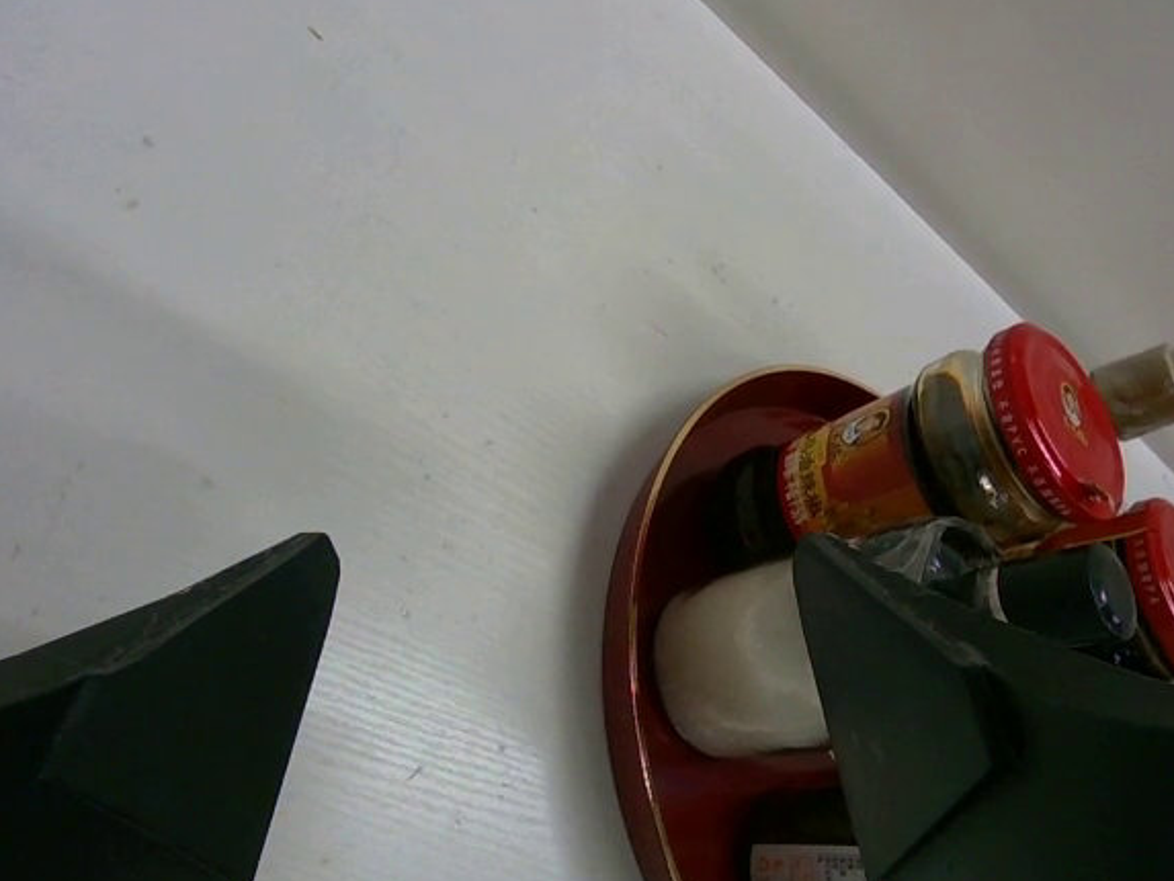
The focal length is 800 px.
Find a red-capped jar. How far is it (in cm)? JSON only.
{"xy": [1000, 439], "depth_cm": 23.0}
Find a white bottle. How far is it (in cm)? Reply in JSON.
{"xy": [736, 681], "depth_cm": 25.6}
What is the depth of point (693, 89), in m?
0.45
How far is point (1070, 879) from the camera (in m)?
0.07
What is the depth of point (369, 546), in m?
0.24
